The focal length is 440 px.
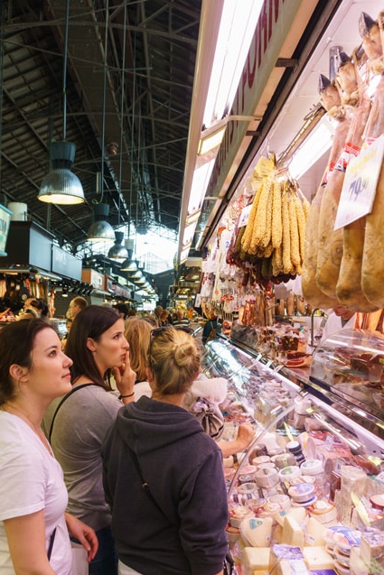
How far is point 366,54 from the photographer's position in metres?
1.34

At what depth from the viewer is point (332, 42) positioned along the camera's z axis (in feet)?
6.16

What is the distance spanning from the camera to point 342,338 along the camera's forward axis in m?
2.31

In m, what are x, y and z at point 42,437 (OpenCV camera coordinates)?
(-0.62, 0.62, 1.75)

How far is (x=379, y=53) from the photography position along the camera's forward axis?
1.21 meters

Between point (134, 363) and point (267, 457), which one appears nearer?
point (267, 457)

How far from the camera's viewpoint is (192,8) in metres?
7.73

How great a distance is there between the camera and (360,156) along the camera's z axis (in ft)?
3.49

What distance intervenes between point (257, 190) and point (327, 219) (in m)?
1.26

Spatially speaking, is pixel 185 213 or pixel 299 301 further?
pixel 185 213

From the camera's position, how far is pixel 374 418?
5.46ft

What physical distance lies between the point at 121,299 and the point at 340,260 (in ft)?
79.0

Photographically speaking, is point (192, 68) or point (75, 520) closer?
point (75, 520)

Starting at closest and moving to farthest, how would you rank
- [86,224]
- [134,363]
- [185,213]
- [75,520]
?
[75,520]
[134,363]
[185,213]
[86,224]

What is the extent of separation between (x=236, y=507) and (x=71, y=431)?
0.88 meters

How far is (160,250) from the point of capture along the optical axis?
4378 cm

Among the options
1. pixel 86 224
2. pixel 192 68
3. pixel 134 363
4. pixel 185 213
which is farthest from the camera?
pixel 86 224

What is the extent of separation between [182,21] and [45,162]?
9849 millimetres

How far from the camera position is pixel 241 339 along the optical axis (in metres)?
4.81

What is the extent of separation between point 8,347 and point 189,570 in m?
1.10

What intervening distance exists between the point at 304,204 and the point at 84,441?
1685mm

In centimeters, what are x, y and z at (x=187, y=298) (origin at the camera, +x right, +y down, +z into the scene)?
(-26, 62, 2408)

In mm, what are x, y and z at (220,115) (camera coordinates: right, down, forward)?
(165, -998, 2648)
